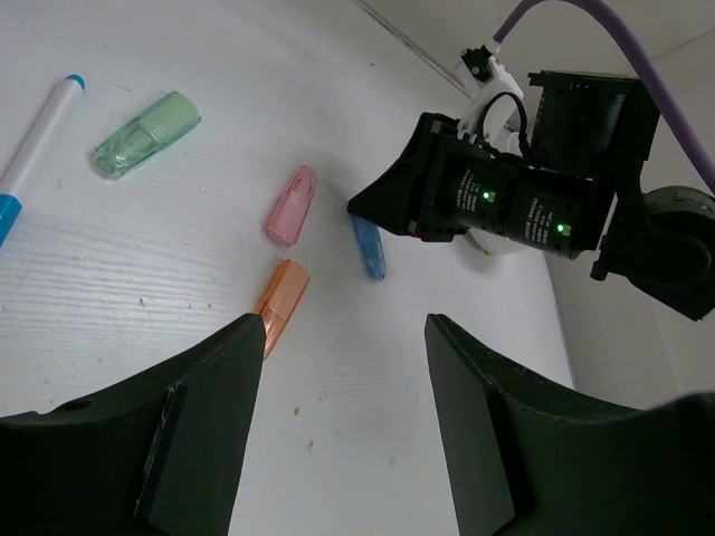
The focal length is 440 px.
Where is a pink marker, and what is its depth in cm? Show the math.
Location: (286, 220)
Edge pixels: (279, 198), (306, 212)
Size in pixels = sqrt((306 - 279)^2 + (212 - 198)^2) = 30 px
Real size: about 2.5 cm
Depth = focal length * real size / size in pixels = 440 * 2.5 / 30 = 36.7 cm
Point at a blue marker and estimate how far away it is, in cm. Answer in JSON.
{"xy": [20, 175], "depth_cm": 22.9}
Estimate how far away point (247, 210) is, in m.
0.334
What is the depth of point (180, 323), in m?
0.271
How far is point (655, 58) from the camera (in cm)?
73.9
